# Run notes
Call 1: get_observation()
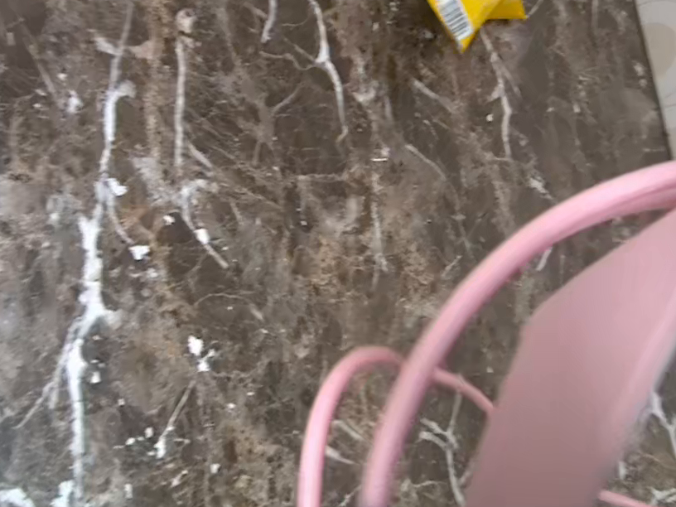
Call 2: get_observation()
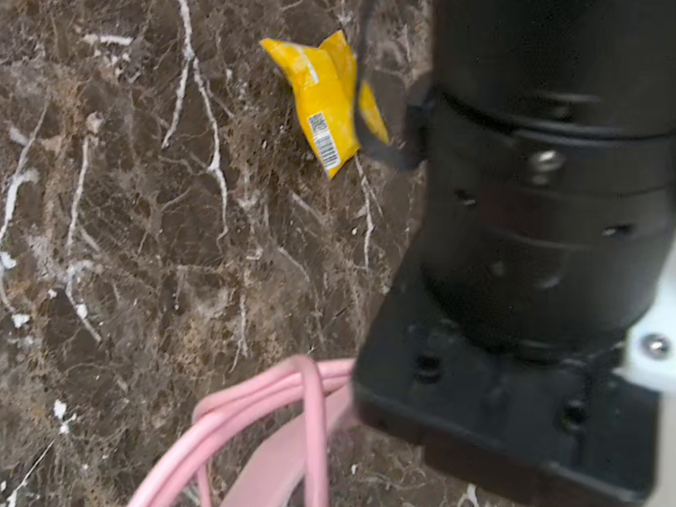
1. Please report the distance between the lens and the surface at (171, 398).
Roughly 16.7 inches.
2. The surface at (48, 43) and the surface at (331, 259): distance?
Roughly 11.6 inches.
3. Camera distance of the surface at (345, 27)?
Roughly 23.9 inches.
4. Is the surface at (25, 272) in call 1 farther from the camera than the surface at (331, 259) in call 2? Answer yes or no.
No.
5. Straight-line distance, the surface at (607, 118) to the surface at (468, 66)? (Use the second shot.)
Roughly 0.9 inches.
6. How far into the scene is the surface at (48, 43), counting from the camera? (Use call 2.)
Roughly 16.5 inches.
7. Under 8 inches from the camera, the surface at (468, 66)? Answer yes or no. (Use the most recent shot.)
Yes.
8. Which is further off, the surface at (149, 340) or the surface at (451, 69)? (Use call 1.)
The surface at (451, 69).
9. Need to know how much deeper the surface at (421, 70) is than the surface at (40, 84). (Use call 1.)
Roughly 4.9 inches.
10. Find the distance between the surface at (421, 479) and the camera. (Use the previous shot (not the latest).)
Roughly 15.3 inches.
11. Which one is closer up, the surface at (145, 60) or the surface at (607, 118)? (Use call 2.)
The surface at (607, 118).
